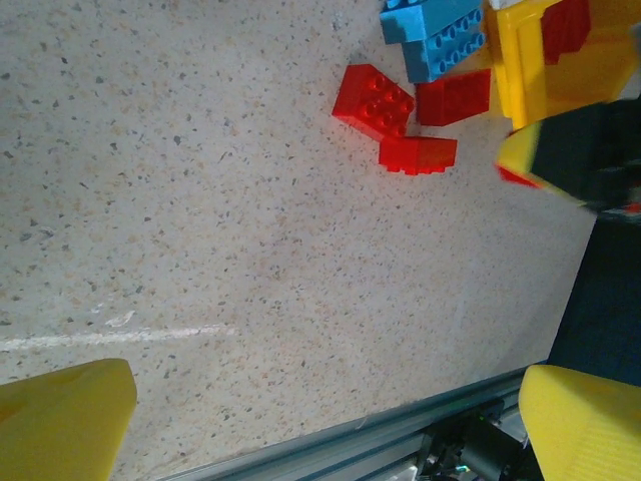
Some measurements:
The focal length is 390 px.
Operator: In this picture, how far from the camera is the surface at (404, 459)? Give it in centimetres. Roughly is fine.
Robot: It's roughly 43 centimetres from the lens.
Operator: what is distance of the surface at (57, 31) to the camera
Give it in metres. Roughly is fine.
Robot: Close to 0.15 metres.
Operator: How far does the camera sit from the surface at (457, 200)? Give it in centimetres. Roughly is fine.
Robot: Close to 36 centimetres.
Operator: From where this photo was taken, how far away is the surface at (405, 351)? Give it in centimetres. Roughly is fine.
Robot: That's 37 centimetres.
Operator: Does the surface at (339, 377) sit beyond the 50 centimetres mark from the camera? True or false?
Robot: false
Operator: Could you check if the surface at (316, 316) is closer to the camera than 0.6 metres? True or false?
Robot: true
